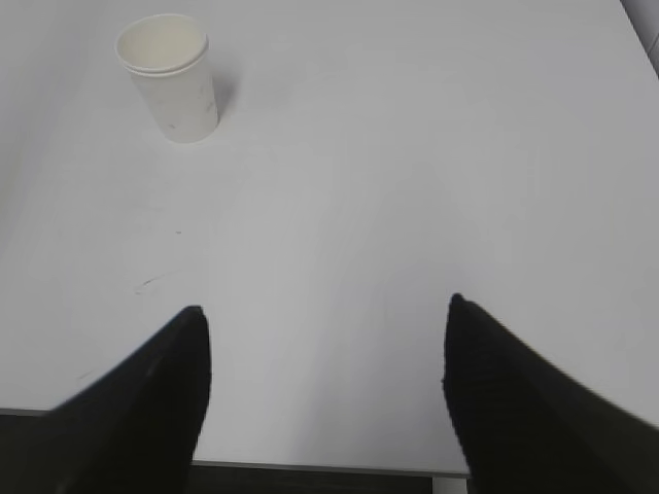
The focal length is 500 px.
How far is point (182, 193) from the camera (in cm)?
42.5
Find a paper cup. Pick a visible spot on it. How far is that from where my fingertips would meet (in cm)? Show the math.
Where the fingertips would meet: at (326, 334), depth ≈ 12.1 cm
Paper cup: at (172, 77), depth ≈ 39.3 cm
Forward = object depth - fingertip depth = 39.3 - 12.1 = 27.2 cm
Right of the fingertips ≈ -12.2 cm
Down from the fingertips ≈ -14.2 cm
Distance = √(forward² + right² + down²) = √(27.2² + (-12.2)² + (-14.2)²) = 33.0 cm
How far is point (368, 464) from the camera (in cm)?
30.4
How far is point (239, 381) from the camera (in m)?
0.334
